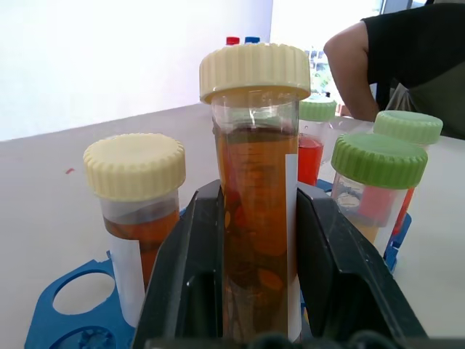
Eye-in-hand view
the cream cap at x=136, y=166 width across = 3.5 centimetres.
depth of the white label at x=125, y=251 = 11.3 centimetres.
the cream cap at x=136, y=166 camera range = 9.8 centimetres.
